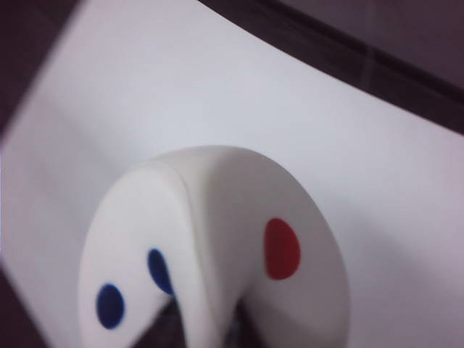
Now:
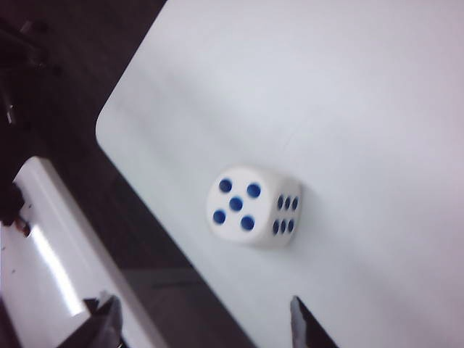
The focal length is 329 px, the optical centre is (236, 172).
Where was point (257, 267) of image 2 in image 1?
out of view
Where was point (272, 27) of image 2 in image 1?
[159, 93]
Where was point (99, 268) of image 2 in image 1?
out of view
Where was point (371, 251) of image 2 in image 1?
out of view
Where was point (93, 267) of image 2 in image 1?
out of view
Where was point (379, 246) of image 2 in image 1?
out of view
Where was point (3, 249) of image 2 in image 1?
out of view
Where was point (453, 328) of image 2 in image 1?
out of view
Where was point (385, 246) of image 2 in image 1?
out of view
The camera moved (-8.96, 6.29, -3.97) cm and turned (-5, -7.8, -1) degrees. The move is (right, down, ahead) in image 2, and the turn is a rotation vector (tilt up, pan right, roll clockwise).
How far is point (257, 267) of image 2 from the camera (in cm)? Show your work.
Same point in image 1: out of view, so can't triangulate
Depth ≈ 41.2 cm
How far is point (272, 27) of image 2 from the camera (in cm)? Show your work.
Same point in image 1: (159, 93)
Lens distortion: small
Corrected for the turn = (159, 93) rotated by (5, 7.8, 1) degrees = (205, 63)
Shift in x = 205 − 272 = -67 px
Pixels from centre = 205 − 236 = -31 px
Depth = (focal length × move right − pixels from centre × move ahead) ÷ shift = (329 × (-8.96) − (-31) × (-3.97)) ÷ (-67) = (-2947.84 − 123.07) ÷ (-67) = -3070.91 ÷ (-67) = 45.8 cm
